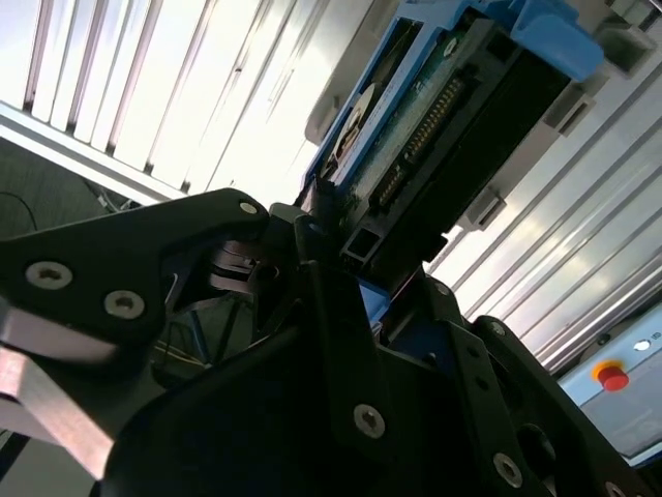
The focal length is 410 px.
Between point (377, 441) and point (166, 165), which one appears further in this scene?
point (166, 165)

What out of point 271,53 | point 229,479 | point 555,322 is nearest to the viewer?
point 229,479

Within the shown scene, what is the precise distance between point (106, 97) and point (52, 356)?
1.270ft

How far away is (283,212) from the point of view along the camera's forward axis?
0.13 metres

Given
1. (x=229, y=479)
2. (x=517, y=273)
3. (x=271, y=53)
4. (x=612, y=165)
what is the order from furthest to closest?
(x=517, y=273)
(x=612, y=165)
(x=271, y=53)
(x=229, y=479)

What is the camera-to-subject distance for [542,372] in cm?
11.3

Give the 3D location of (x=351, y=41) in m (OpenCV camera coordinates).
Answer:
(0.018, -0.173, 0.348)

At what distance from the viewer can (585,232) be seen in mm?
440

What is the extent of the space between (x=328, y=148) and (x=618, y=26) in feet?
0.93

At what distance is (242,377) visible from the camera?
73 millimetres

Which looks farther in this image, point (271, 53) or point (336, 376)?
point (271, 53)

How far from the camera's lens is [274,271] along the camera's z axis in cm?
11.7

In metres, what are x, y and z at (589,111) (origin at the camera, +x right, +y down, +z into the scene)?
(0.222, -0.114, 0.346)

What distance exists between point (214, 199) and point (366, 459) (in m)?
0.07

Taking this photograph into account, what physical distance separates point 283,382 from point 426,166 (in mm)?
68

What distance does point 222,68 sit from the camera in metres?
0.36

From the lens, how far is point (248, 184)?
423mm

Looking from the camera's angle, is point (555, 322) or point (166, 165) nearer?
point (166, 165)

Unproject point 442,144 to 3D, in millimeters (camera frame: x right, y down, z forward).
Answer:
(30, -26, 107)

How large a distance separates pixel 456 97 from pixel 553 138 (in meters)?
0.34

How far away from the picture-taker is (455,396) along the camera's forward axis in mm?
89

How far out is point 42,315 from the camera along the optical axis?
6.2 centimetres
